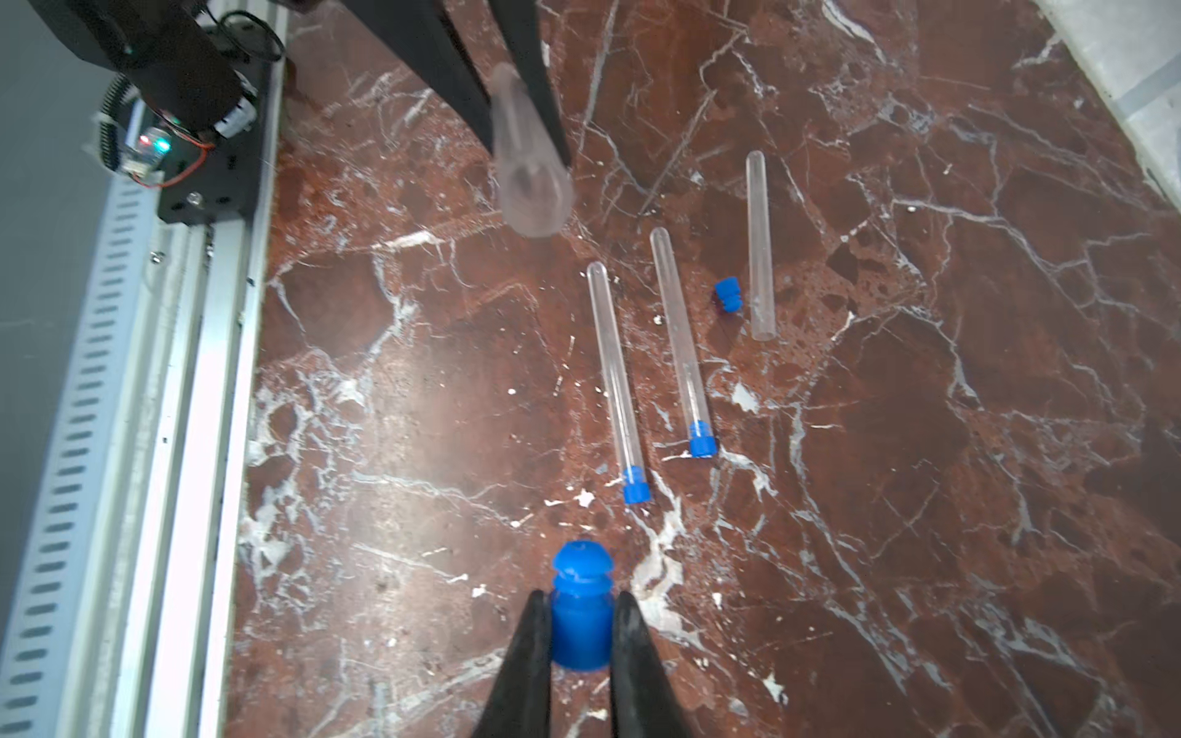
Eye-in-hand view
When you look at this picture and think about how far things are from the camera, which would you say is nearer, the test tube located at x=625, y=432 or the blue stopper located at x=580, y=603?
=> The blue stopper.
Between the bare tube located at x=756, y=167 and the test tube located at x=625, y=432, what's the distance? No need to be exact.
=> 23 cm.
Find the depth of the bare tube located at x=756, y=167. No need to be exact.
=> 33 cm.
